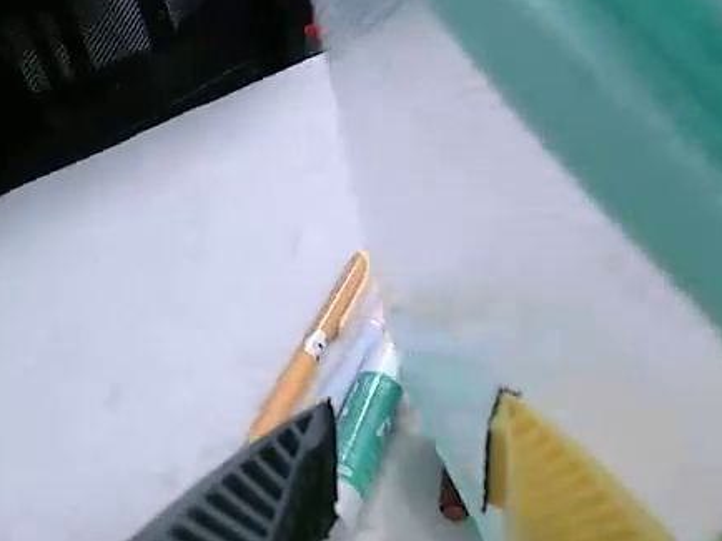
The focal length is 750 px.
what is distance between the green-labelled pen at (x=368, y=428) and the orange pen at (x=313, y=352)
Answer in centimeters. About 5.8 cm.
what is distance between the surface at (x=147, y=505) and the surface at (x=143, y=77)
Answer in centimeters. About 45.1 cm.
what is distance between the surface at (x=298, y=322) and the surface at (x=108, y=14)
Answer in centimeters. About 37.3 cm.
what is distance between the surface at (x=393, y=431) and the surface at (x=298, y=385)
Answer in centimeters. About 4.7 cm.
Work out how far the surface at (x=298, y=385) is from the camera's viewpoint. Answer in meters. About 0.313 m.
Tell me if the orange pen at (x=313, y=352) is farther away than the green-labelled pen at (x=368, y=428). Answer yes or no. Yes.
